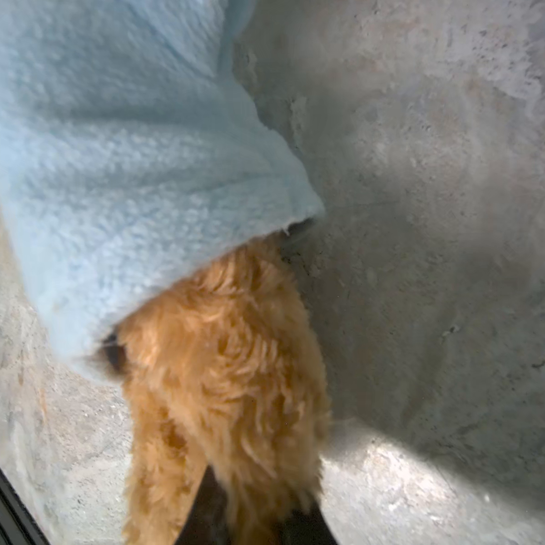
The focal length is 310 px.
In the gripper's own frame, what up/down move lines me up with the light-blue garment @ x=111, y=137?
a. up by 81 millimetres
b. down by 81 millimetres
a
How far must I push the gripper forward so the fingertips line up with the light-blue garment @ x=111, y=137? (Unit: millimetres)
14 millimetres
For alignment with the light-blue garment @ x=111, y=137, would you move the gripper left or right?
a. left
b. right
a
